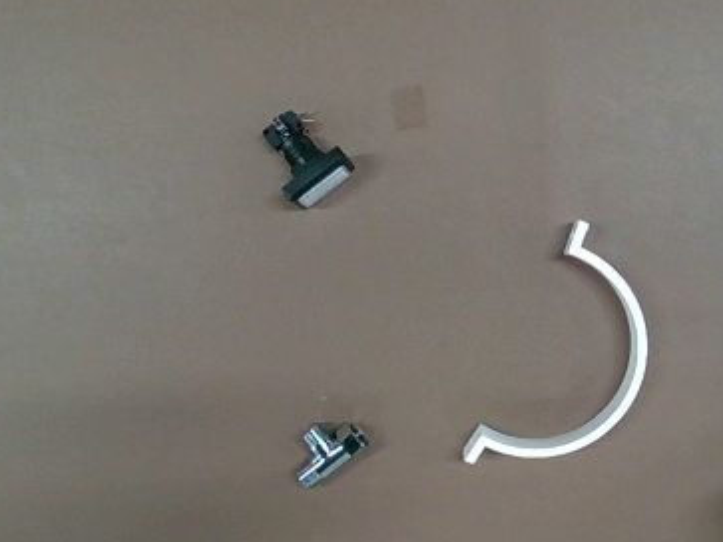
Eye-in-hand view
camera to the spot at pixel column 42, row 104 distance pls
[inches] 23.6 in
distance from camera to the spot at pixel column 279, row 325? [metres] 0.584 m
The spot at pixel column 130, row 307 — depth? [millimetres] 596 mm
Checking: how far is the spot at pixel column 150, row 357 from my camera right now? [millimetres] 596 mm
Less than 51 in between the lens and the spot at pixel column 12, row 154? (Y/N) Y
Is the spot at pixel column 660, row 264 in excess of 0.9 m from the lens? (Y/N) N
